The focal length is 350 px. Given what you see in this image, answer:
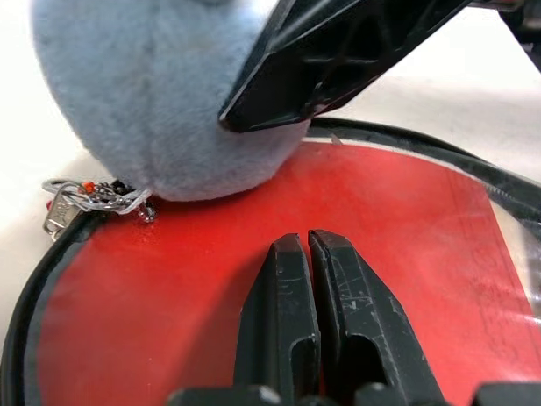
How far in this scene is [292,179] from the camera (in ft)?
0.43

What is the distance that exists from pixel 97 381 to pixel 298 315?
0.184 ft

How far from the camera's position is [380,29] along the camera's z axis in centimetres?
7.3

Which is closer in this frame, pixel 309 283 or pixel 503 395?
pixel 503 395

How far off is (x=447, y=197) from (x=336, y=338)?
8.9 cm

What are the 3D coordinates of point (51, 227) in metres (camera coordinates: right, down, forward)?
(-0.080, 0.009, 0.123)

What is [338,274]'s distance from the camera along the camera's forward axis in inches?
2.80

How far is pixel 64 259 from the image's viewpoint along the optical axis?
108 mm

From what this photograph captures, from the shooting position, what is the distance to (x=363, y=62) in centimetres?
7.7

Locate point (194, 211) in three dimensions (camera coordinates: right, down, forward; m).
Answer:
(-0.026, 0.003, 0.117)

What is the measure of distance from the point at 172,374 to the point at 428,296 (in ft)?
0.24

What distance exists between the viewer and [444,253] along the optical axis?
0.11 m

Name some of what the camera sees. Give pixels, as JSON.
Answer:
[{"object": "small metal zip ring", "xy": [80, 198]}]

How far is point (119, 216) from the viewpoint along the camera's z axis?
117mm

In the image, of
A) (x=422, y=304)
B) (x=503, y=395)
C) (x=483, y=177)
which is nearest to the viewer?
(x=503, y=395)

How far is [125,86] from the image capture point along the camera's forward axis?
8.0 cm

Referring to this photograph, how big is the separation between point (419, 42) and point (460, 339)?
77mm
